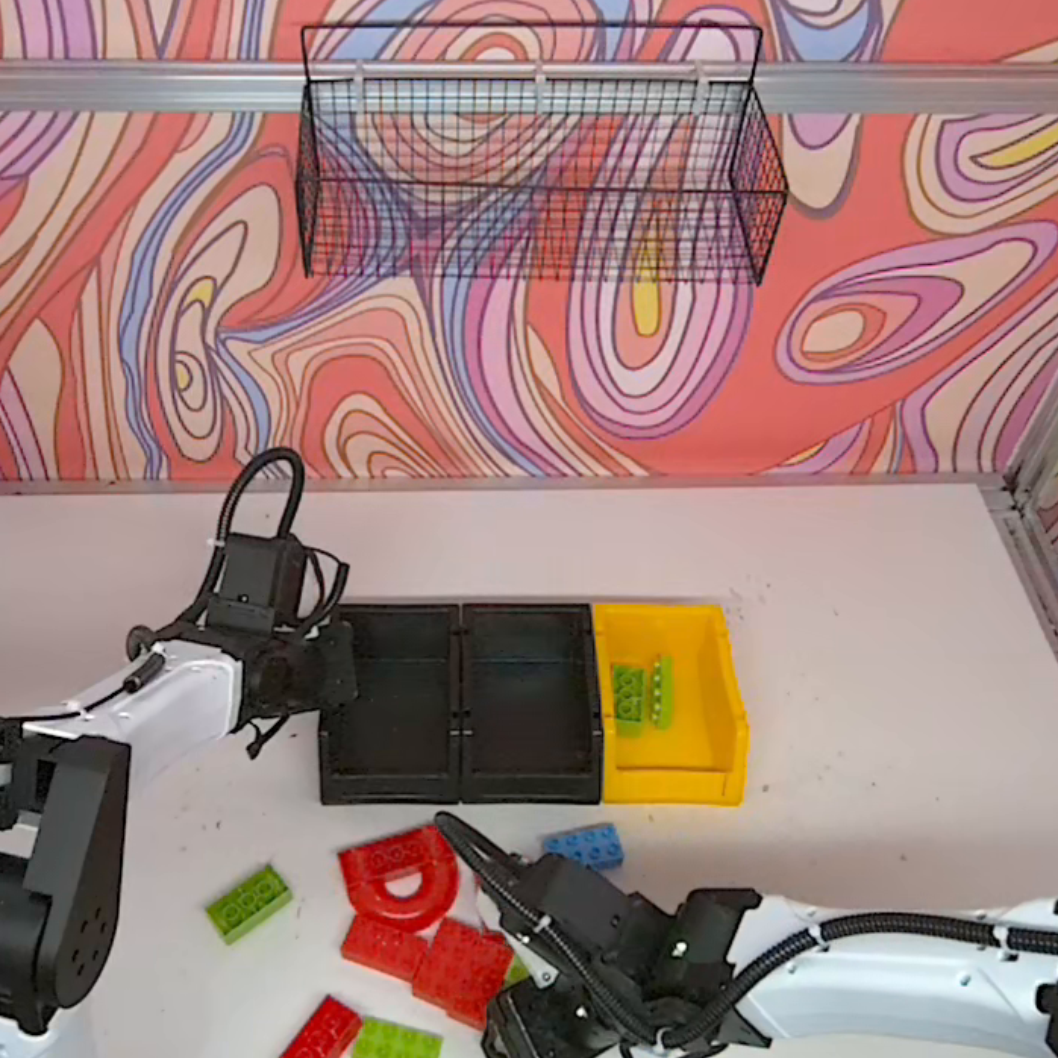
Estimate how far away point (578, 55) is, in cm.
94.0
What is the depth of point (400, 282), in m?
1.103
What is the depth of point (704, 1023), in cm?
61.3
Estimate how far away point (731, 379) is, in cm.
119.0
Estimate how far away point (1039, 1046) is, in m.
0.482
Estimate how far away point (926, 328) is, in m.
1.149
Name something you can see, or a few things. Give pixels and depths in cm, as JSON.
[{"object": "red lego", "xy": [331, 1026], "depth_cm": 83.7}]
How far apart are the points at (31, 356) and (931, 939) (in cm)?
99.2
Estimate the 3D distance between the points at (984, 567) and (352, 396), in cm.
70.5
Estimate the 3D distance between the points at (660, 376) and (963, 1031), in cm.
80.6
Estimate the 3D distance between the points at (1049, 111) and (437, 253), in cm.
55.7
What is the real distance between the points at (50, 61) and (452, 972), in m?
0.814
